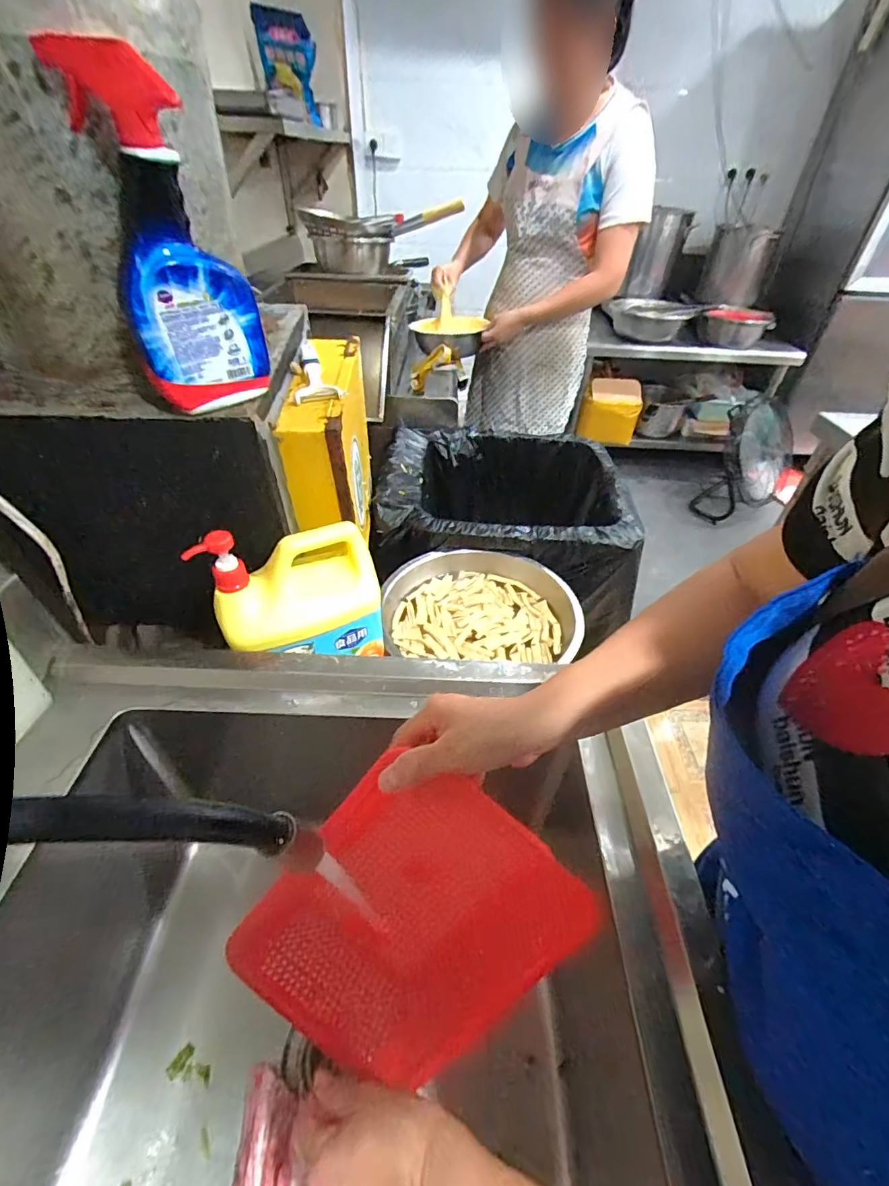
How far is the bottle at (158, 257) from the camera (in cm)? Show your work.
Endpoints: (97, 36), (226, 408)
Actual size ≈ 37.2 cm
Size in pixels = √((226 − 97)² + (408 − 36)²) = 394 px
Focal length ≈ 480 px
Depth = focal length × actual size / size in pixels = 480 × 37.2 / 394 = 45.3 cm
